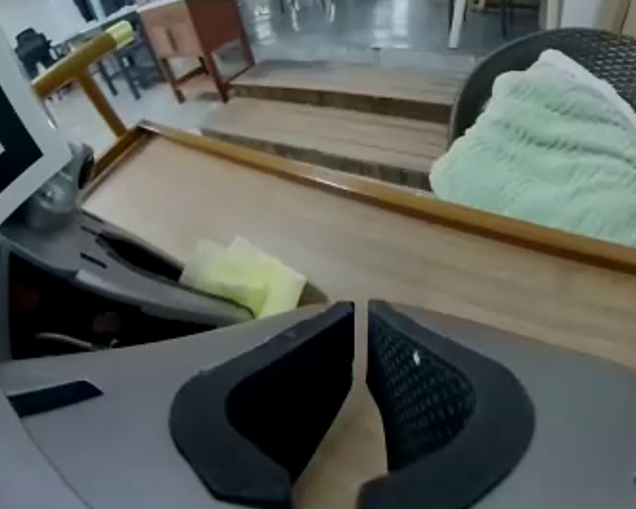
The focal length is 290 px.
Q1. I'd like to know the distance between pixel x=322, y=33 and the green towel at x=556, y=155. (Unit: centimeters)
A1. About 195.6 centimeters apart.

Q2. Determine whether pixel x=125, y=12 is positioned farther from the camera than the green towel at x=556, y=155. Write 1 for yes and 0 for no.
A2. 1

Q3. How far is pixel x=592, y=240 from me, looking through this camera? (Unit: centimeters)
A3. I'd estimate 12.8 centimeters.

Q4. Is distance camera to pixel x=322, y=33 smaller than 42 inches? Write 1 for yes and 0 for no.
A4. 0

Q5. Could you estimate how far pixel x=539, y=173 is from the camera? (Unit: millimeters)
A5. The depth is 341 millimeters.

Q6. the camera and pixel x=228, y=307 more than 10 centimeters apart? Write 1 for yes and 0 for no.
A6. 1

